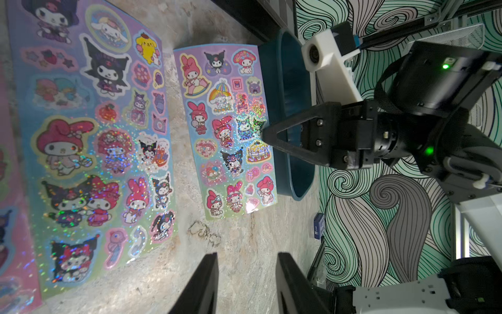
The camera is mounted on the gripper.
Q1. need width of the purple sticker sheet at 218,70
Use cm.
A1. Maybe 8.3 cm.

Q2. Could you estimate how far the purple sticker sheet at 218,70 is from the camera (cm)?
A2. Close to 17.4 cm.

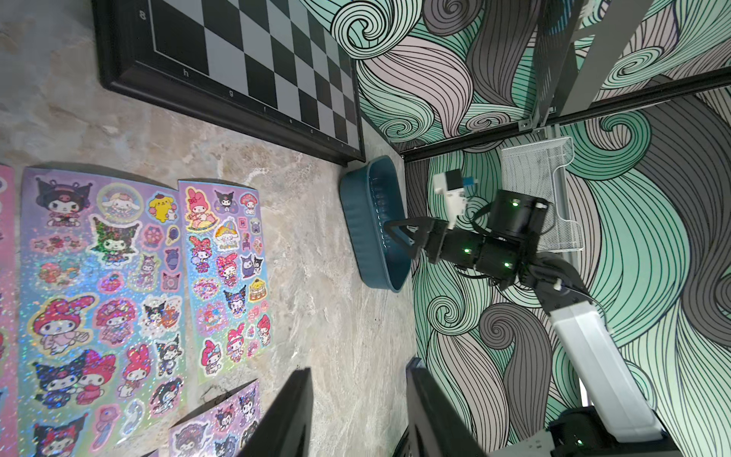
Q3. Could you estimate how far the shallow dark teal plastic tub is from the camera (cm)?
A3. Close to 42.5 cm.

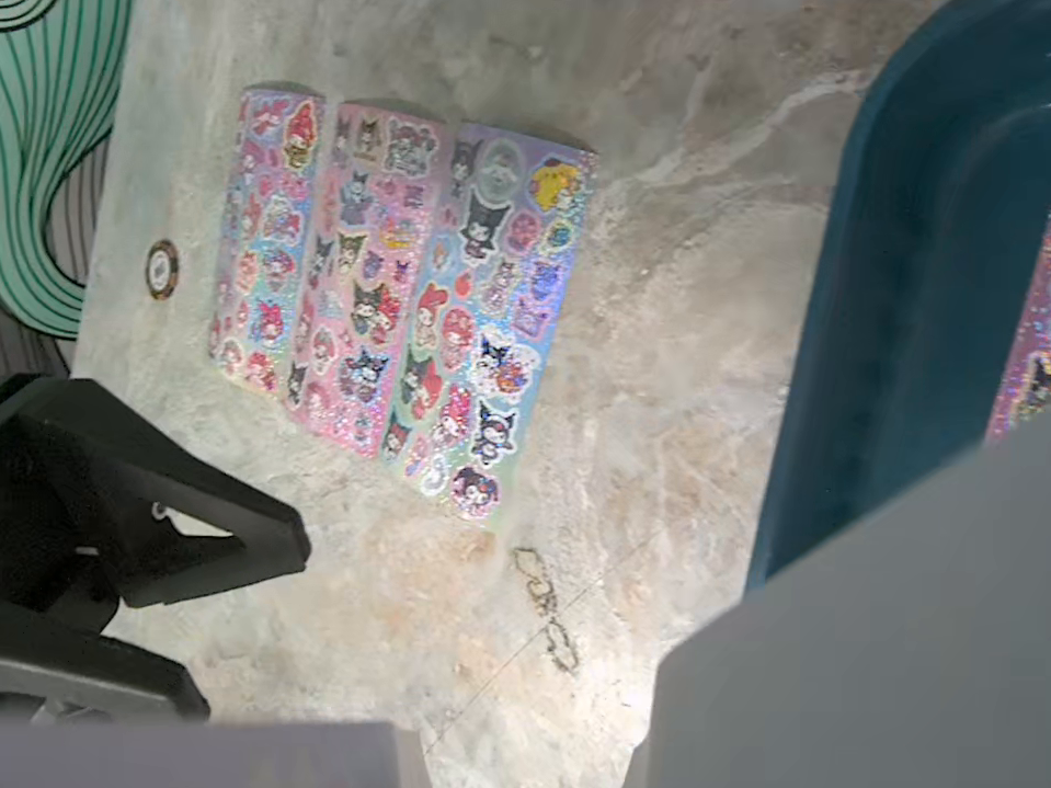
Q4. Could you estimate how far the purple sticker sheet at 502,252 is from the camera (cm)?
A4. Close to 34.0 cm.

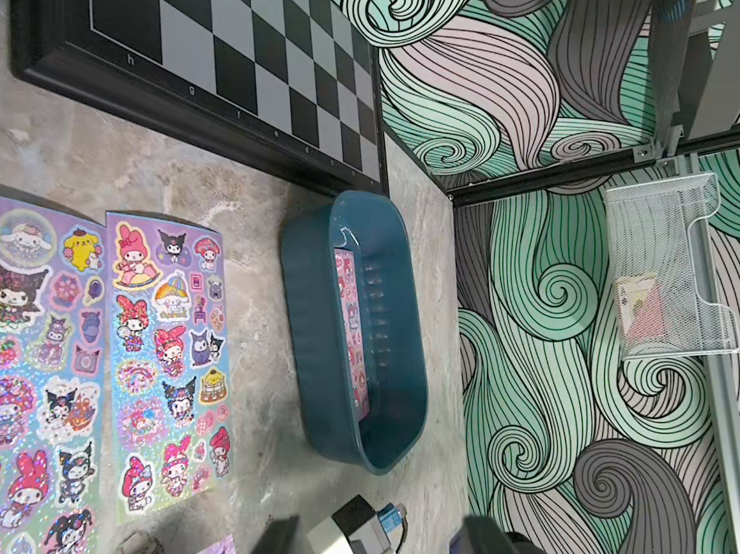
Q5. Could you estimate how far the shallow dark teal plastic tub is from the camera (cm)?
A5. Close to 47.9 cm.

